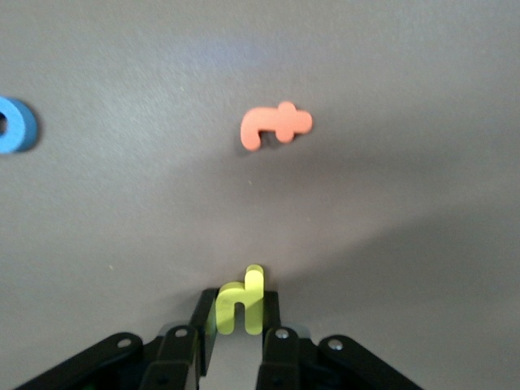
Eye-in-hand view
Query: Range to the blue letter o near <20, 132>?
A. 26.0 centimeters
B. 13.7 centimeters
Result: B
